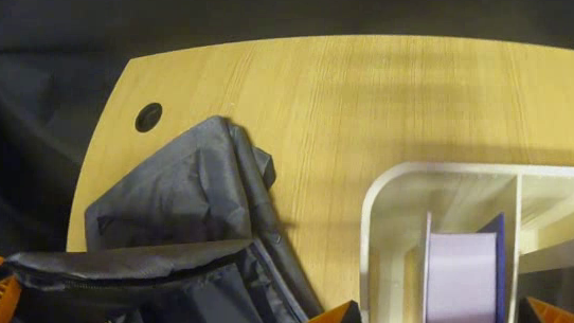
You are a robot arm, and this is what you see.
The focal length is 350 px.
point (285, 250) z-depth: 0.339 meters
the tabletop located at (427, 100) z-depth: 0.390 meters
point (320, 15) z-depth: 0.427 meters
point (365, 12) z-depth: 0.399 meters
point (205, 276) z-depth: 0.340 meters
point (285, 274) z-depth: 0.323 meters
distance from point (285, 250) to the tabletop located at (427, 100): 0.264 meters
